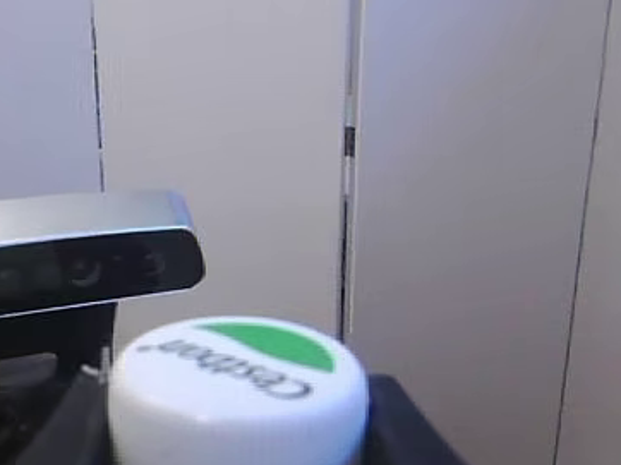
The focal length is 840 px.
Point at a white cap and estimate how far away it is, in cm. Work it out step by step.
Location: (237, 412)
Opposite edges: (112, 434), (362, 434)
Apparent size = 362 - 112 = 250 px
True size ≈ 2.9 cm
Distance = focal length * true size / apparent size = 840 * 2.9 / 250 = 9.7 cm
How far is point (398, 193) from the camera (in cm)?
140.9
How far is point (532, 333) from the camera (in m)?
1.54
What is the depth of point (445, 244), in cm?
145.6
